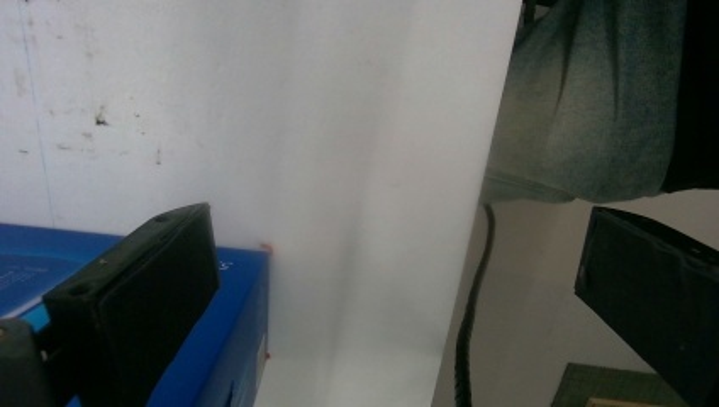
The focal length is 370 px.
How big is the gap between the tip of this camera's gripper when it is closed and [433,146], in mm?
146

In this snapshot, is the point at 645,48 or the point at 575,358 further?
the point at 575,358

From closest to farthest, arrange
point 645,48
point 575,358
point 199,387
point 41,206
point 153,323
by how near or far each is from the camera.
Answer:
point 153,323
point 199,387
point 41,206
point 645,48
point 575,358

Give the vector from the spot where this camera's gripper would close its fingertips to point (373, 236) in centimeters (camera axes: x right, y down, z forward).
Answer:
(0.0, 1.6, 15.2)

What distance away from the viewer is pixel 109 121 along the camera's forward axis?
23.7 cm

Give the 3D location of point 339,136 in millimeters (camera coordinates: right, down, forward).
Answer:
(-13, -44, 243)

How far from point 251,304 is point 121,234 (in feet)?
0.39

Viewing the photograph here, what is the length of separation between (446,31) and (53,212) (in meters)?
0.29

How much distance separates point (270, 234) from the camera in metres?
0.26

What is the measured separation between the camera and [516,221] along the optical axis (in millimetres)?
927

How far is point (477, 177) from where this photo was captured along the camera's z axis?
0.25 meters

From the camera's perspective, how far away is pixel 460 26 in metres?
0.23

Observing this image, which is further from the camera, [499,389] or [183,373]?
[499,389]

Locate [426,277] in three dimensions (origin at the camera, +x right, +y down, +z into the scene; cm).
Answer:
(5.0, 5.5, 27.6)

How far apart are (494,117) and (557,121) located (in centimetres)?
15.3

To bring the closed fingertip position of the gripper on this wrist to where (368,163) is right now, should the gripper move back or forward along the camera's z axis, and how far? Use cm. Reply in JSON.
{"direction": "forward", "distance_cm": 13.6}

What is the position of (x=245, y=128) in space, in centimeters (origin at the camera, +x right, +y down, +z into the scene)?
(-7.5, -5.0, 24.0)

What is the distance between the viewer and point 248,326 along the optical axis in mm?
220

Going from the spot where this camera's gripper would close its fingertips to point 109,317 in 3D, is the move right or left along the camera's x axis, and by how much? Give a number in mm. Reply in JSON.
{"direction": "left", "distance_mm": 48}

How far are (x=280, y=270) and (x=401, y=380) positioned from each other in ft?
0.45

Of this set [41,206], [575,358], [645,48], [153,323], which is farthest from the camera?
[575,358]

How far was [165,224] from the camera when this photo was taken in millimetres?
79

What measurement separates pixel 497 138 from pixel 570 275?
2.634 feet

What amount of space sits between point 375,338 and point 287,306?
74 millimetres

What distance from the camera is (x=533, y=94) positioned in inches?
14.16

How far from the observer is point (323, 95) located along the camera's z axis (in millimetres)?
236

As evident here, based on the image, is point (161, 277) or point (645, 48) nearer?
point (161, 277)
